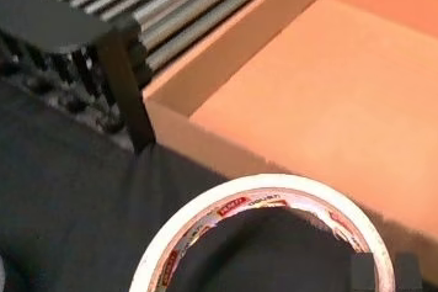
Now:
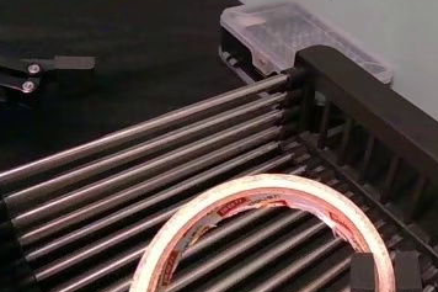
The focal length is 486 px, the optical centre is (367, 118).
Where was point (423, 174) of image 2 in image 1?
out of view
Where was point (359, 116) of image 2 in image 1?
out of view
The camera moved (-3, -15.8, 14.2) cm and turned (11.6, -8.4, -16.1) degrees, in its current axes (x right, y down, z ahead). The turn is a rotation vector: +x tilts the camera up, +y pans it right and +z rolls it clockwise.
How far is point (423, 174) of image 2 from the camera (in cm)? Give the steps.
Same point in image 1: out of view, so can't triangulate
Estimated depth ≈ 30.2 cm
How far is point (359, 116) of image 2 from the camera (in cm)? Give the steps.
Same point in image 1: out of view, so can't triangulate
Estimated depth ≈ 32.6 cm
